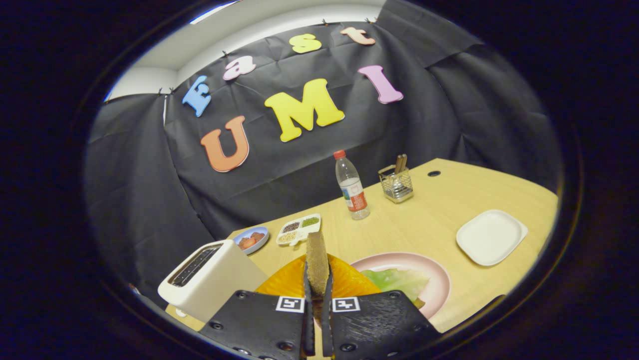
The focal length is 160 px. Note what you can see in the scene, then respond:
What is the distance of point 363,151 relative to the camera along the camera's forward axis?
81.7 centimetres

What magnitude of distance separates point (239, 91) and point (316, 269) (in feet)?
3.54

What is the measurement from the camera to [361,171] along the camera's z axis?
83.8 centimetres

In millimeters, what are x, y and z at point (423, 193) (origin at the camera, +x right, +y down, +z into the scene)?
(314, 42, 441)

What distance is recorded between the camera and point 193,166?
74.4 cm

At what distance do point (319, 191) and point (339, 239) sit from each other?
1.503 feet

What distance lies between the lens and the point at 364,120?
0.78m

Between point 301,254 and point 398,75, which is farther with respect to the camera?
point 398,75

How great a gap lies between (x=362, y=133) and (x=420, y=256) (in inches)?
29.13

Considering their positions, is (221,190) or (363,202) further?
(221,190)

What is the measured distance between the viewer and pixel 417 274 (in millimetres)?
172

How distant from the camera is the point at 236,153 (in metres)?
0.80

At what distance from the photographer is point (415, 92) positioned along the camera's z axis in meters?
0.72

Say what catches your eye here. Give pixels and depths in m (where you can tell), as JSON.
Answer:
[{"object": "toaster", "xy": [209, 277], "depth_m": 0.128}, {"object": "bread slice", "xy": [317, 262], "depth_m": 0.107}, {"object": "pink plate", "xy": [439, 280]}]

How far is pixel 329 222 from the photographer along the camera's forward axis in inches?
20.96

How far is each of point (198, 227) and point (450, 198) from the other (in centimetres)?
120.4

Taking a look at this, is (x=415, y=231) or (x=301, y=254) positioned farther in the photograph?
(x=301, y=254)

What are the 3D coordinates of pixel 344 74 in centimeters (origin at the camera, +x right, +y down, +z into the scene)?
(11.5, -71.6, 72.4)
